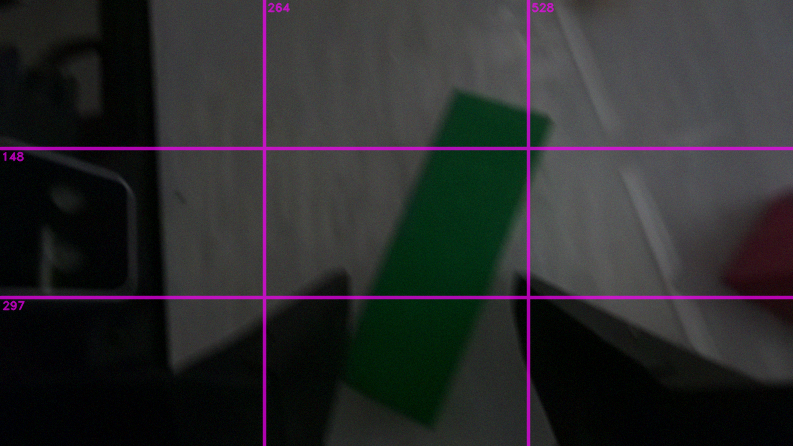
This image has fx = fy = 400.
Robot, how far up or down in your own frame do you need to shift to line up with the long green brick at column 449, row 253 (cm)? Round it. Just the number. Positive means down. -1
